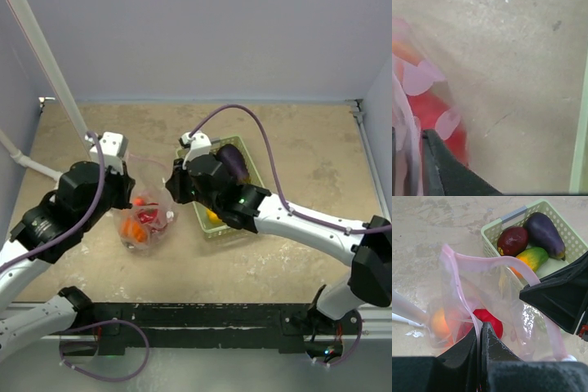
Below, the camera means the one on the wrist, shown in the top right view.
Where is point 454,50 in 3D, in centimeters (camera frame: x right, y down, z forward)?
(-3.4, -4.4, 37.1)

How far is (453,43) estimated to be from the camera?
14.66 inches

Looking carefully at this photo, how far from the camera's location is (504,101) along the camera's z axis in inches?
13.94

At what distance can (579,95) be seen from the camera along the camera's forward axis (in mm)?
344

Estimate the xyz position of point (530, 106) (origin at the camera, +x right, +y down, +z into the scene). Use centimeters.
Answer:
(3.2, 0.7, 35.0)

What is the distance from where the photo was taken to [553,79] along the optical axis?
1.152ft

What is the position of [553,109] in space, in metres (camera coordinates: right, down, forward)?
(0.050, 0.009, 0.347)

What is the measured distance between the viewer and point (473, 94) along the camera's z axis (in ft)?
1.181

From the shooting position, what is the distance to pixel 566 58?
0.353 m

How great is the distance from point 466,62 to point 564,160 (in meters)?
0.118

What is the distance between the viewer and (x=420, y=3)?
1.268 ft

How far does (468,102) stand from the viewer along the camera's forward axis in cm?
35.9

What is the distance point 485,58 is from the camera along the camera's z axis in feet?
1.195
